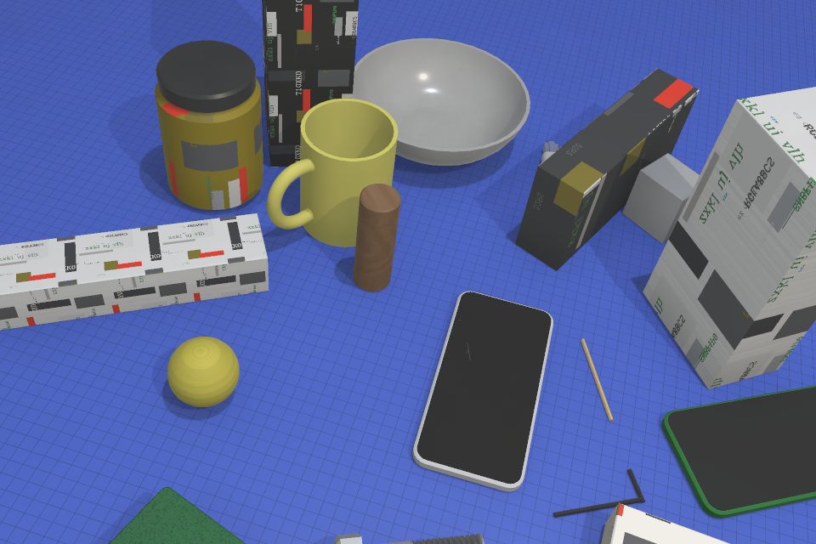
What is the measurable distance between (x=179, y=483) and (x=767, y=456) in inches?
14.71

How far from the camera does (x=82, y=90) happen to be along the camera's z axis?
2.410 ft

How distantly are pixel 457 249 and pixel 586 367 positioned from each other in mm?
136

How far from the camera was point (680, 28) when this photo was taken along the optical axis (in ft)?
2.96

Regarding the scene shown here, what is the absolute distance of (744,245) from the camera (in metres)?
0.53

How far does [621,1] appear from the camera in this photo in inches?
36.46

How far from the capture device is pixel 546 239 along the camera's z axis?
0.64 meters

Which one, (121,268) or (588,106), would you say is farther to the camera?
(588,106)

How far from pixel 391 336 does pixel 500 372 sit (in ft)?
0.26

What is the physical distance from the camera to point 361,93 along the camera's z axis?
0.73 m

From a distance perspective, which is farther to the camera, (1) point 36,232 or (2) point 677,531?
(1) point 36,232

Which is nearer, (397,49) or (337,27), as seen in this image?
(337,27)

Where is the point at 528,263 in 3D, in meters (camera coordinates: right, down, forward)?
(0.093, -0.007, 0.654)

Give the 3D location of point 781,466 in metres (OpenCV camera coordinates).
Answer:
(0.242, 0.126, 0.548)

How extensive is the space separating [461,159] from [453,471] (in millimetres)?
262

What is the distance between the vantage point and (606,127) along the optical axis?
0.64 metres

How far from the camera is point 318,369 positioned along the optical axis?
570 mm

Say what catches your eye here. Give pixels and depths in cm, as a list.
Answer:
- ball [203,371]: 51.2 cm
- hex key [609,504]: 52.3 cm
